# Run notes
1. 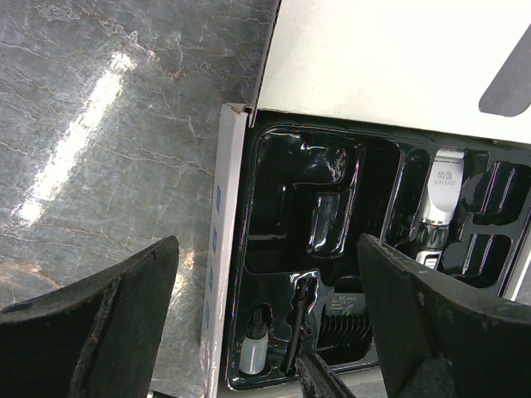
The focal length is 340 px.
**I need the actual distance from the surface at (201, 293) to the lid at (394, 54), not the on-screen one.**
They're about 21.6 centimeters apart.

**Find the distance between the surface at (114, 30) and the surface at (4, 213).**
Just about 13.3 centimeters.

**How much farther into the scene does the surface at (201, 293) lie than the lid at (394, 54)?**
The surface at (201, 293) is 9.9 centimeters farther back.

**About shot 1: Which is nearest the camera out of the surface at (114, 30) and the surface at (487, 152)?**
The surface at (114, 30) is in front.

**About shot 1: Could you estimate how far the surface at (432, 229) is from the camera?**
Somewhere near 25.6 centimeters.

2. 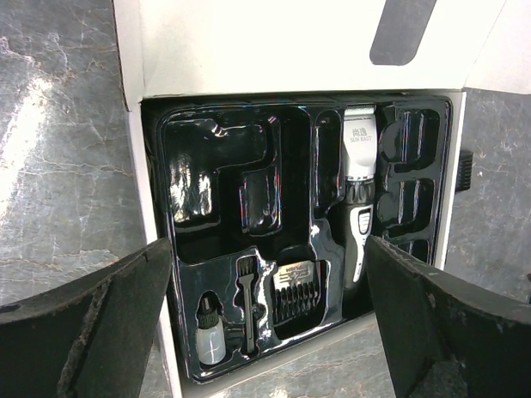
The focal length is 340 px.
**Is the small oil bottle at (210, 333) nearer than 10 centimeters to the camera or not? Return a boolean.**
False

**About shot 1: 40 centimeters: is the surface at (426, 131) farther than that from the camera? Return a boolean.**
False

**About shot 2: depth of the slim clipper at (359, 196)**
Roughly 27.1 centimeters from the viewpoint.

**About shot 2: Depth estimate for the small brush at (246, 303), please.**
Close to 24.5 centimeters.

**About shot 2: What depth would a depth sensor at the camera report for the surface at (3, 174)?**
Depth: 20.4 centimeters.

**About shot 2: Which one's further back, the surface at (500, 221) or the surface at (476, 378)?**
The surface at (500, 221) is more distant.

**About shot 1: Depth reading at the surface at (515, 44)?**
18.6 centimeters or so.

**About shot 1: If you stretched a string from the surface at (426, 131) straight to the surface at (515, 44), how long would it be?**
About 6.6 centimeters, straight-line.

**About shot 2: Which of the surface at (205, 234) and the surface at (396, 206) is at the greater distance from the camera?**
The surface at (396, 206) is more distant.

